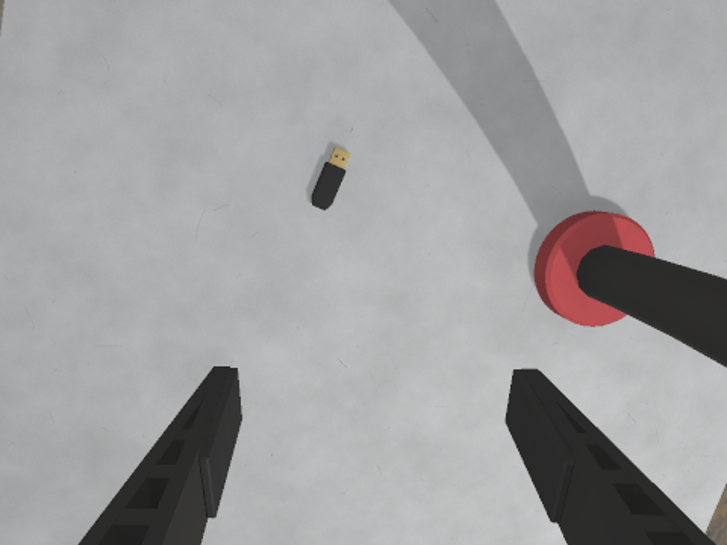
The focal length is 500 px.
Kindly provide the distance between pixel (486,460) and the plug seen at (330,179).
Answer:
Somewhere around 27.5 centimeters.
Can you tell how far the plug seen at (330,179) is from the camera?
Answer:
I'd say 36.2 centimeters.
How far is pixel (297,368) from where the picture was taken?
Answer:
I'd say 39.6 centimeters.
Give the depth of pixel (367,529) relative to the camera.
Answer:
About 43.7 centimeters from the camera.
